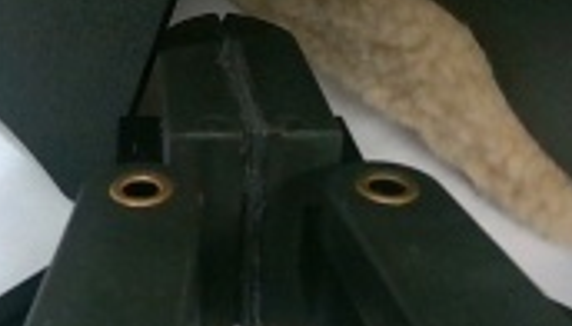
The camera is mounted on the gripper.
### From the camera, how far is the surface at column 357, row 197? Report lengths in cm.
8.1 cm

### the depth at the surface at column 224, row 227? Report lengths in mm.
91 mm

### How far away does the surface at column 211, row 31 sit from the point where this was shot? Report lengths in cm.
12.1 cm

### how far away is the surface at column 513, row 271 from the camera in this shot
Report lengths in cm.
7.2 cm

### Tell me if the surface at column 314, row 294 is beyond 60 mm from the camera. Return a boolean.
true

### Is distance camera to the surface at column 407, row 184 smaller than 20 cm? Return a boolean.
true

